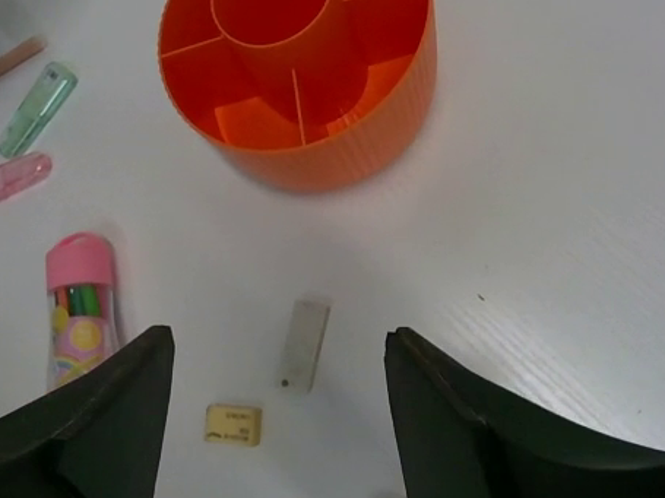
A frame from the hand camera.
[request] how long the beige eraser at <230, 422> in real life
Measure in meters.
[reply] Approximately 0.03 m.
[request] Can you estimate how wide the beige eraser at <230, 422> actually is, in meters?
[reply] Approximately 0.02 m.
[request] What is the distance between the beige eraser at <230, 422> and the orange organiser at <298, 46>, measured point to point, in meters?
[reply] Approximately 0.22 m.
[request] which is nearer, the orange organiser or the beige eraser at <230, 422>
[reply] The orange organiser.
